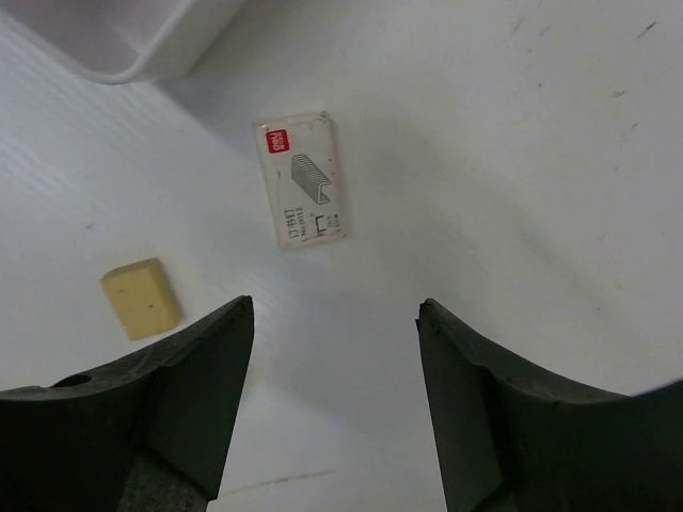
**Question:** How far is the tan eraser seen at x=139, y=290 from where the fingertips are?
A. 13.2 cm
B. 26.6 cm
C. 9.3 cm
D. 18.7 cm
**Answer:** C. 9.3 cm

